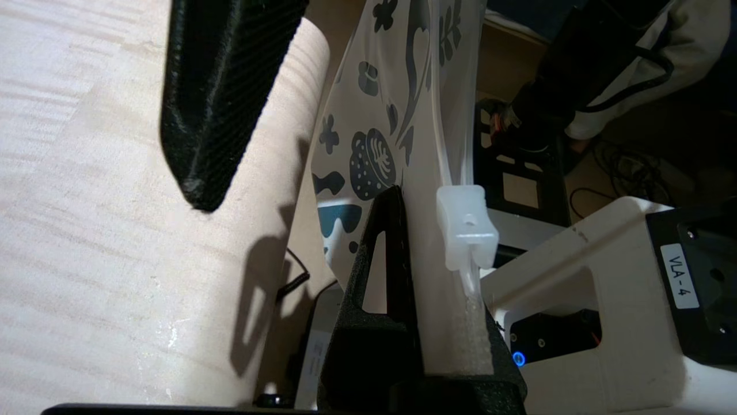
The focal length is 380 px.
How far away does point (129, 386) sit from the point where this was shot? Roughly 16.4 cm.
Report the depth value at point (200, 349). 18.0 cm, roughly.
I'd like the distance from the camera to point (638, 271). About 24.4 cm from the camera.
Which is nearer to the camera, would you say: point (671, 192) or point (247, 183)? It's point (247, 183).
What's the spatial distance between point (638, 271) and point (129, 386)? My estimate is 29.5 cm.
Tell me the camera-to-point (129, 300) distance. Estimated at 17.9 cm.
